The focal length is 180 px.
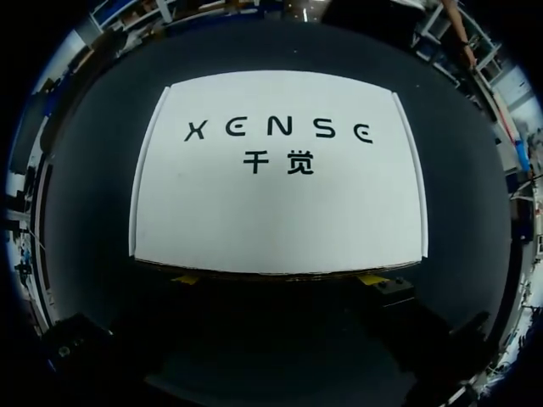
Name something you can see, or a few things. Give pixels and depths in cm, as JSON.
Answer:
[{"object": "white box", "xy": [276, 181], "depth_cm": 9.9}]

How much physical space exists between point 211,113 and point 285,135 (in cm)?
5.6

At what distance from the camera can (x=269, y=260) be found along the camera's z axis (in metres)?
0.093

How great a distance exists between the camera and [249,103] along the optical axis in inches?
4.17

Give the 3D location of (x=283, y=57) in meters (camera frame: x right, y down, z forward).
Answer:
(0.005, -0.192, 0.163)

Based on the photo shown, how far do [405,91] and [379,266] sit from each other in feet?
0.811

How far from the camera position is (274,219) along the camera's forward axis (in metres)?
0.096

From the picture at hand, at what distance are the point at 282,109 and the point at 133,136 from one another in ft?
0.586

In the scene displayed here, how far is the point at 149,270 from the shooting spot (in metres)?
0.116

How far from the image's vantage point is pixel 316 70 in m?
0.159

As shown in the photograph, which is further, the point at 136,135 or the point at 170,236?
the point at 136,135

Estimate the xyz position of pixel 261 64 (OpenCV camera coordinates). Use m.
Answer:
(-0.021, -0.173, 0.160)

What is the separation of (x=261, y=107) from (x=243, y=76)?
3.9 centimetres

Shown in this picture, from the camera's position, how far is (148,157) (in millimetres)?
104

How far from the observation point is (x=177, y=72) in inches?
6.27

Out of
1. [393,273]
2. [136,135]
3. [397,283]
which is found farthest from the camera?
[136,135]

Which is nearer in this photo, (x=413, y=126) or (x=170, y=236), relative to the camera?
(x=170, y=236)

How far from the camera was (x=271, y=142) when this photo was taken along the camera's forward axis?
10.2 cm
